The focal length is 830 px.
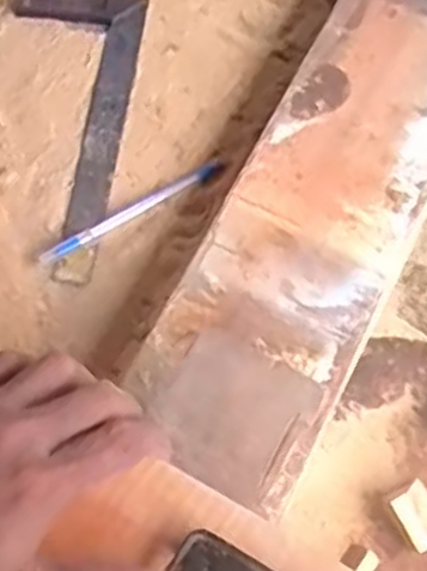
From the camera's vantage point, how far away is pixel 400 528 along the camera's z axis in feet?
4.116

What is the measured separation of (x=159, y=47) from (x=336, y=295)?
0.822ft

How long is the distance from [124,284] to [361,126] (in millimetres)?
196

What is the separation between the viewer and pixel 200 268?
0.541 m

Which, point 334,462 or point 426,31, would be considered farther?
point 334,462

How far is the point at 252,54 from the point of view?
0.659m

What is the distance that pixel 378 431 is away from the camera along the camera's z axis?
1.360 m

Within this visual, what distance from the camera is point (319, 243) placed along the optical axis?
55.6 cm

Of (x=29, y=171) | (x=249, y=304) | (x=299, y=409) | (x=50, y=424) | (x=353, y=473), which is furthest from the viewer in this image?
(x=353, y=473)

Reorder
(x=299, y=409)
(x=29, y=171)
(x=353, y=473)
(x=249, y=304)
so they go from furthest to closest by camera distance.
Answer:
(x=353, y=473), (x=29, y=171), (x=249, y=304), (x=299, y=409)

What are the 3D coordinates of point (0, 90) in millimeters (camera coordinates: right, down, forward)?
(-162, -147, 633)

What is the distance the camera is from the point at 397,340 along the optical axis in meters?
1.425

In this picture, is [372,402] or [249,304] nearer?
[249,304]

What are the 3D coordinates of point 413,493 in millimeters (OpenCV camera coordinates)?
(302, 317, 1270)

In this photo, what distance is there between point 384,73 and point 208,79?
127 mm

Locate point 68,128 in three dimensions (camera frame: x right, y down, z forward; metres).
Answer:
(-0.107, -0.115, 0.620)

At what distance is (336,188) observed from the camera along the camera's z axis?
57.5 centimetres

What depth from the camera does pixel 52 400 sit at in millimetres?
349

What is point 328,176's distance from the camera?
1.897 ft

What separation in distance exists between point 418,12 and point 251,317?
279mm

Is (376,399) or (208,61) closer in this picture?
(208,61)

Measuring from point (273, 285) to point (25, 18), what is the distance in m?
0.308

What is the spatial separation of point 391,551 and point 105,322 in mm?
863
